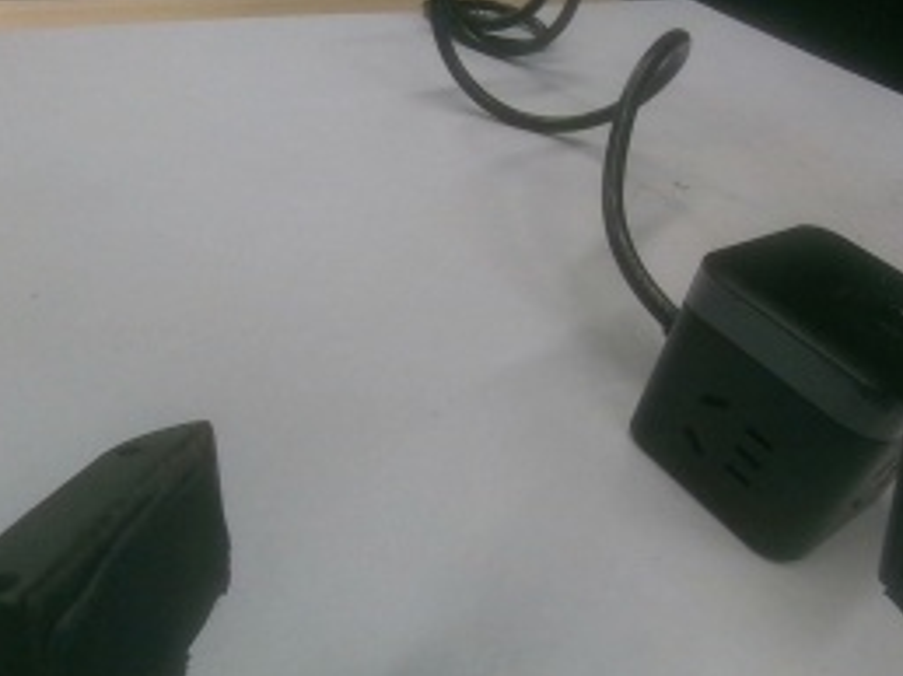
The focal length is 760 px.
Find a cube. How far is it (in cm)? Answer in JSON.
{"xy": [810, 383], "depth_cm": 16.6}
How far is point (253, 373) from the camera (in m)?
0.20
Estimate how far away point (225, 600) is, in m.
0.16
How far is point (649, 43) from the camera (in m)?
0.52
